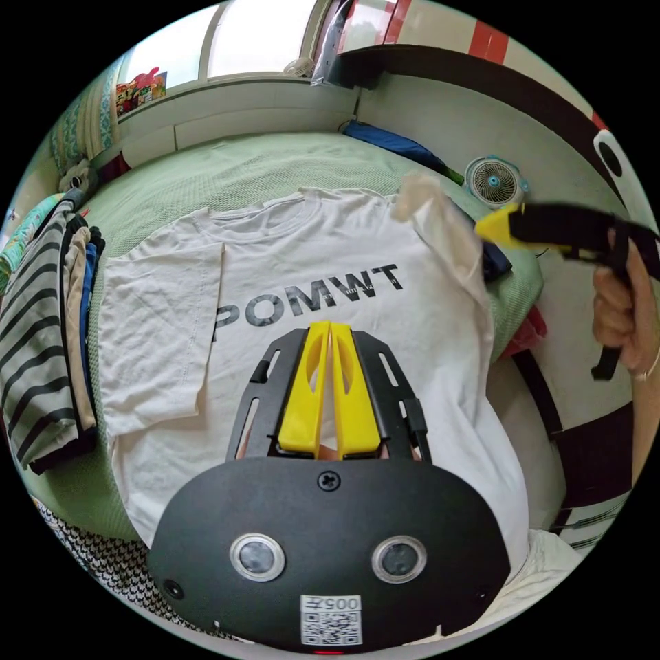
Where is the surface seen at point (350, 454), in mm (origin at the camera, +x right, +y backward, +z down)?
(6, -62, 44)

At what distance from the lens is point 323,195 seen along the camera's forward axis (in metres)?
0.33

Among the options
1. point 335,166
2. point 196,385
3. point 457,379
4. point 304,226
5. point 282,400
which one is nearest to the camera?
point 282,400

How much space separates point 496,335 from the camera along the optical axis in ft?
0.92

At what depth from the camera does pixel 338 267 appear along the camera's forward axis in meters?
0.25

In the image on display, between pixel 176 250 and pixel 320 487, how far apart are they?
34.6cm

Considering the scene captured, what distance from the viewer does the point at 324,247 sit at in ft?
0.86

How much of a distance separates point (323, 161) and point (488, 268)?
55.7cm

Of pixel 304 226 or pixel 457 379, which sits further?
pixel 304 226

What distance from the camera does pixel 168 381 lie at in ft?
0.50

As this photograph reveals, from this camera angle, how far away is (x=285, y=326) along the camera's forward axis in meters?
0.20

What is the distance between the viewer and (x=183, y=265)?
21.5 cm

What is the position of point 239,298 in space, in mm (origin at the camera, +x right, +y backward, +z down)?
(-113, -213, -42)

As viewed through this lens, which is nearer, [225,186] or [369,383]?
[369,383]

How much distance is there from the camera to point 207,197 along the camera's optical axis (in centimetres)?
30.0

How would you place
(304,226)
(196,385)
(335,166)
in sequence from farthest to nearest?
(335,166) → (304,226) → (196,385)

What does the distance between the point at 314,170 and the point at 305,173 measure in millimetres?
36

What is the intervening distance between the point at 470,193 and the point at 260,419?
1118mm

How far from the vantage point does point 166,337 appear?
0.17m

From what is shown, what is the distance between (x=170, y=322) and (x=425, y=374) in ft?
0.99

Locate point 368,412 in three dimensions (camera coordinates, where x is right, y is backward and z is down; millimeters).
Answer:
(14, -74, 32)

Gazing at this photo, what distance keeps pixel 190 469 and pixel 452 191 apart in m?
1.02

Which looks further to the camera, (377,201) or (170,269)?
(377,201)
